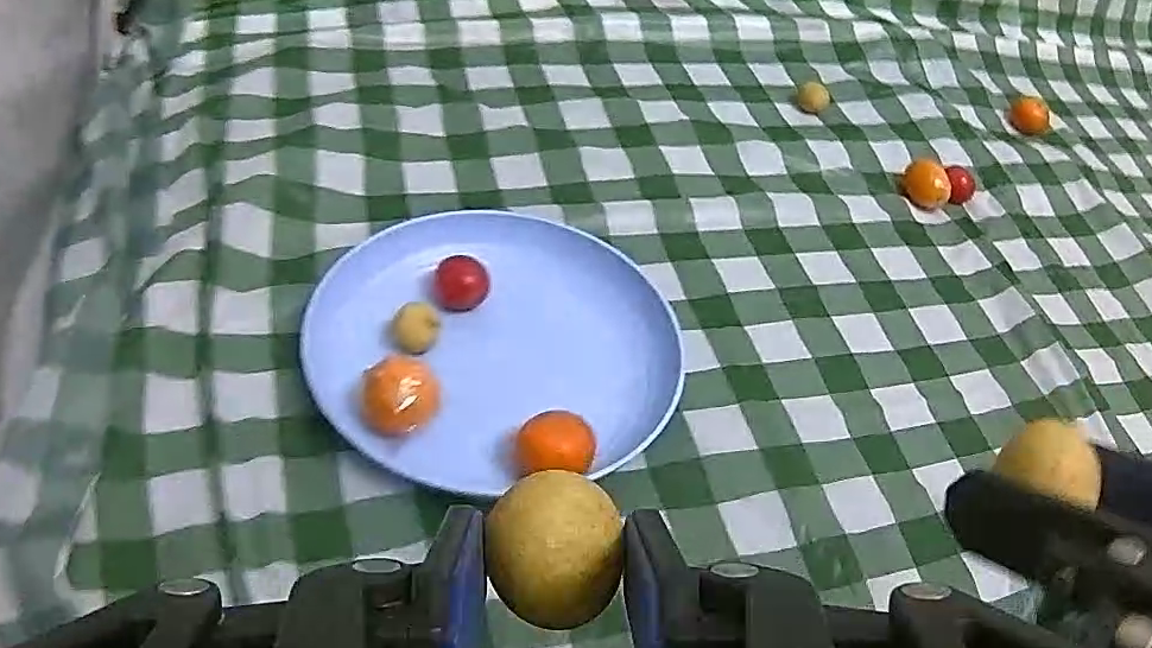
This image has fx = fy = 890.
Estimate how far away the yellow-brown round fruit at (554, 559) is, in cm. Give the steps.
Physical size ~ 2.5 cm
Edge pixels: (554, 470), (554, 630)
Size in pixels = 630 - 470 = 160 px
Depth = focal length * physical size / size in pixels = 890 * 2.5 / 160 = 13.9 cm
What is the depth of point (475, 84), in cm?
65.0
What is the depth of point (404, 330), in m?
0.454
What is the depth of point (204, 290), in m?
0.457
